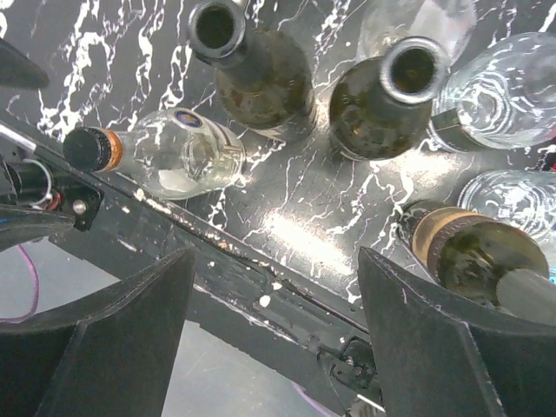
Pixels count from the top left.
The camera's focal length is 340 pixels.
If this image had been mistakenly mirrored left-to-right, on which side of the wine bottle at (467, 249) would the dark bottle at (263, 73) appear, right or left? Right.
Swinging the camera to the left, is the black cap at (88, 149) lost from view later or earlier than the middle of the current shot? Later.
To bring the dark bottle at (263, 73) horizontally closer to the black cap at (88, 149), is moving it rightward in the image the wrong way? Yes.
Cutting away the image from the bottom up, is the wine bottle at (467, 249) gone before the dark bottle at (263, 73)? Yes.
